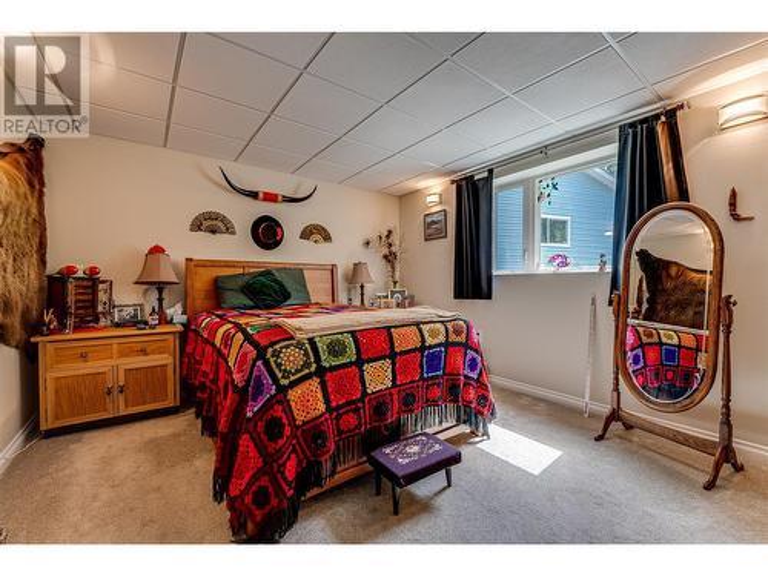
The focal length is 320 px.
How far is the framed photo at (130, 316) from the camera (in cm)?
289.6
